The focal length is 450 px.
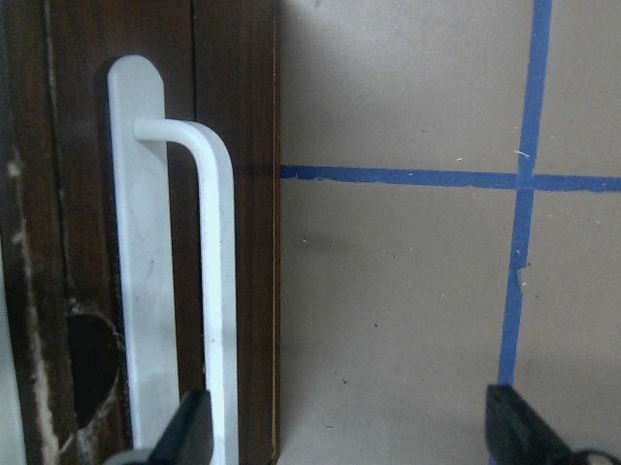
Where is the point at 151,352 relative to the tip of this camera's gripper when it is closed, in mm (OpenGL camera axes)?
(-74, 13, -13)

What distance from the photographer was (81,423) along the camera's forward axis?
145mm

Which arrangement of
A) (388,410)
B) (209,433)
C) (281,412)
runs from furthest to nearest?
(281,412), (388,410), (209,433)

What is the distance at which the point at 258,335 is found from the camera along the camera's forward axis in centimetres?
29.9

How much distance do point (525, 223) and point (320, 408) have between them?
7.87 inches

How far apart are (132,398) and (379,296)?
0.19 m

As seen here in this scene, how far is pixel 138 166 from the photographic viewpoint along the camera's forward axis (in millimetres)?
159

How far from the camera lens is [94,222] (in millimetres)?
146

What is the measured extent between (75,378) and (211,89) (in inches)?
5.48

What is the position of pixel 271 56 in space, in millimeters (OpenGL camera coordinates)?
(-29, 112, -289)

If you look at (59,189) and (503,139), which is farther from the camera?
(503,139)

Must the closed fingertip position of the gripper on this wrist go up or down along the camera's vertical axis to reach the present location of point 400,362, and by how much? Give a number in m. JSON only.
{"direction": "down", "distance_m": 0.035}

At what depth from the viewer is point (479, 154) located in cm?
28.3

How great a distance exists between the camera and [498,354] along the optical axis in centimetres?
30.1

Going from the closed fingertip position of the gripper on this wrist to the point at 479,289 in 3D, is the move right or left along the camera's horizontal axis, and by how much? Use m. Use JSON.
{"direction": "right", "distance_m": 0.098}

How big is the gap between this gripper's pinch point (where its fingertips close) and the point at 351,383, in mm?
182

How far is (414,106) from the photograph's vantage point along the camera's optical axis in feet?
0.95

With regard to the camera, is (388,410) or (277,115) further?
(388,410)

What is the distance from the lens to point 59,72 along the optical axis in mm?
129

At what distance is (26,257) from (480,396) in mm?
289

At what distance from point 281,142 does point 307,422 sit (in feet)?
0.70

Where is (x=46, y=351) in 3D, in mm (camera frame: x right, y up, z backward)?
(-78, -35, -129)

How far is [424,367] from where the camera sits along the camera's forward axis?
0.32 m

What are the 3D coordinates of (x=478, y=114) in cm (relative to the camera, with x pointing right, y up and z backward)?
(10.1, 7.2, -27.9)

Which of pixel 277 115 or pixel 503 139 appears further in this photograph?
pixel 277 115

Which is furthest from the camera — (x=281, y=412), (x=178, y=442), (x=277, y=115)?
(x=281, y=412)

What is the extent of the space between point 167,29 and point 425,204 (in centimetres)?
18.8
